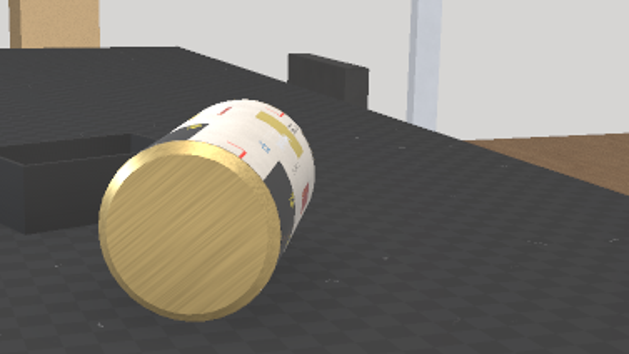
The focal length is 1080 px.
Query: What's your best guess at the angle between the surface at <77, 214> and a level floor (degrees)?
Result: 90
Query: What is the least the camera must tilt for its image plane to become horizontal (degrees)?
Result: 79
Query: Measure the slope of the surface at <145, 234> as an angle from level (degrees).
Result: 90
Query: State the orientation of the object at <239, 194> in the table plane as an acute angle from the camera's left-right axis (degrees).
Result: 84
